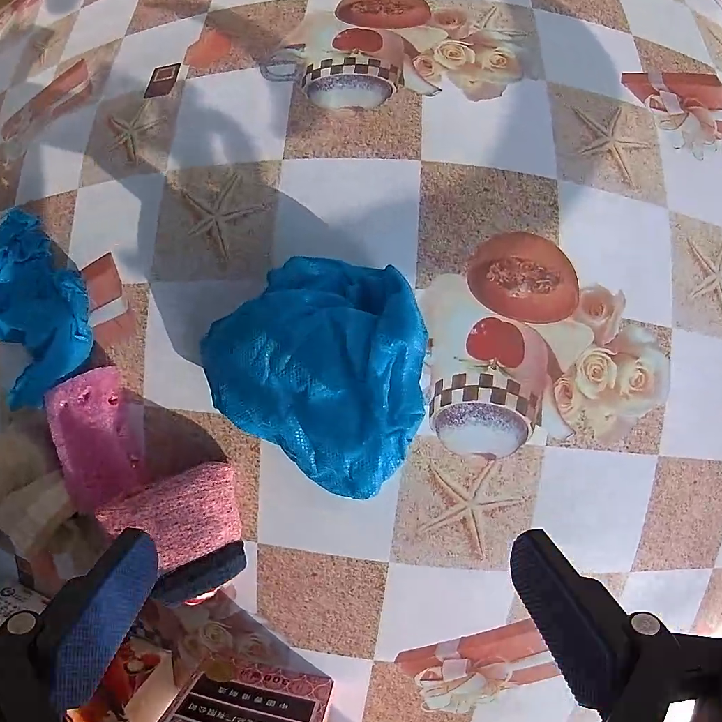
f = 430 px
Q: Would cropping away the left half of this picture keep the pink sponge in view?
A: No
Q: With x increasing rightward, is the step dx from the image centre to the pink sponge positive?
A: No
